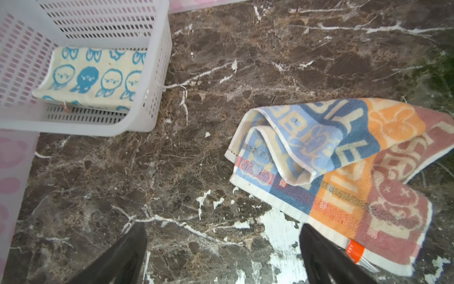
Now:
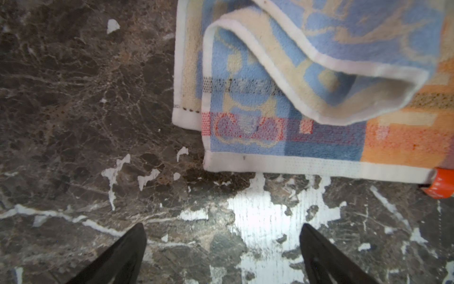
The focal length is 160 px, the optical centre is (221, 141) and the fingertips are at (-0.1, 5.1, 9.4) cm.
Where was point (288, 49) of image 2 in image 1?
[280, 146]
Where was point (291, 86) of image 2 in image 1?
[278, 162]
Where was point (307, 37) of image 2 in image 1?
[288, 145]
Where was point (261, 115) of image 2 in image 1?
[263, 169]
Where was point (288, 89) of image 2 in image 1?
[277, 162]
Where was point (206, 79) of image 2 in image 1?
[245, 144]
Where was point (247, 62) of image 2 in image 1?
[263, 144]
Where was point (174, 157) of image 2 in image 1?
[231, 191]
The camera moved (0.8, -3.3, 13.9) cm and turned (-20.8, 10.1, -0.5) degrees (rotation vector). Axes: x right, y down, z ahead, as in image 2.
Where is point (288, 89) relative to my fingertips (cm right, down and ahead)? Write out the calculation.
Match in image 1: (277, 162)
Lens distortion: small, but non-square pixels can throw off triangulation
Depth ≈ 11.4 cm
Right of the camera ≈ 4.8 cm
Down from the camera ≈ -3.5 cm
From the fingertips = (right, down, depth) - fingertips = (4.8, -3.5, 11.4) - (-0.1, 5.1, 9.4) = (4.9, -8.6, 2.0) cm
Between the fingers? no
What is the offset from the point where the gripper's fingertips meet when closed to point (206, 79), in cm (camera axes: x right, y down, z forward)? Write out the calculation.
Match in image 1: (245, 144)
Lens distortion: small, but non-square pixels can throw off triangulation
Depth ≈ 11.6 cm
Right of the camera ≈ -1.1 cm
Down from the camera ≈ -4.2 cm
From the fingertips = (right, down, depth) - fingertips = (-1.1, -4.2, 11.6) - (-0.1, 5.1, 9.4) = (-1.0, -9.3, 2.2) cm
Between the fingers? no
